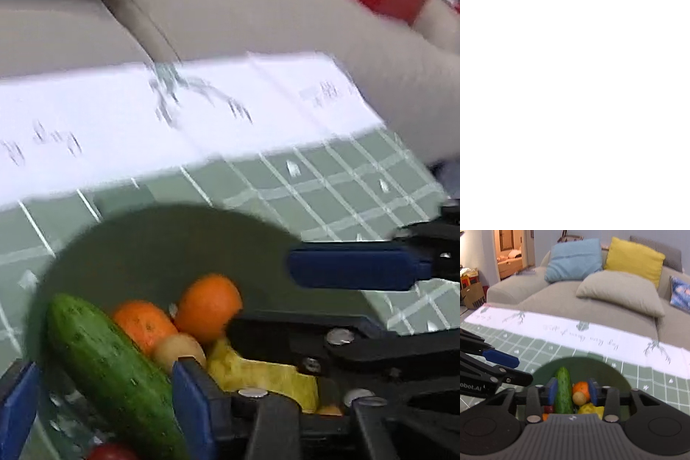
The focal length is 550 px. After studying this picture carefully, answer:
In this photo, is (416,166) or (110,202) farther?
(416,166)

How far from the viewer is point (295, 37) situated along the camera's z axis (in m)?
0.748

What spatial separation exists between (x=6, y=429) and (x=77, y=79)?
448 millimetres

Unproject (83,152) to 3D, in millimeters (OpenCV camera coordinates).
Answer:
(-116, -63, 424)

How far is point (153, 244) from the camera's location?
0.993ft

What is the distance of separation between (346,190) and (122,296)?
0.289 metres

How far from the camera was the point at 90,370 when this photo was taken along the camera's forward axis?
0.784 ft

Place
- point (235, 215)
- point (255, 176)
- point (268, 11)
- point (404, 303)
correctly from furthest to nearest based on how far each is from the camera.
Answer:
point (268, 11), point (255, 176), point (404, 303), point (235, 215)

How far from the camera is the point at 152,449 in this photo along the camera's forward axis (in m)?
0.243

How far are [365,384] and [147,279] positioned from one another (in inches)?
7.51

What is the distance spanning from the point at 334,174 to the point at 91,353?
35.7 centimetres

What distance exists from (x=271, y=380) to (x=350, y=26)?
2.471ft

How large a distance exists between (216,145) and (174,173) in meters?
0.067

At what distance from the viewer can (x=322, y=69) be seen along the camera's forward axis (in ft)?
2.260

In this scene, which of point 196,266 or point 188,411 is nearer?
point 188,411

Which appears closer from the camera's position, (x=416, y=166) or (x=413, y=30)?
(x=416, y=166)

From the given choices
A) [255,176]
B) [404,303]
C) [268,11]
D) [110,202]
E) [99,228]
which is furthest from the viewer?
[268,11]

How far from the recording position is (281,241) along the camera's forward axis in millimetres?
320

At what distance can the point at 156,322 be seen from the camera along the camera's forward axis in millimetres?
293

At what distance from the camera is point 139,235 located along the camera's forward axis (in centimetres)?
29.3

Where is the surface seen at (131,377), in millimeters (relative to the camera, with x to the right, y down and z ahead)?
(-44, 68, 243)

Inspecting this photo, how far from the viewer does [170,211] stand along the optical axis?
0.981 feet

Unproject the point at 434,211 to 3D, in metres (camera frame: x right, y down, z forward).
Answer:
(0.220, -0.020, 0.556)
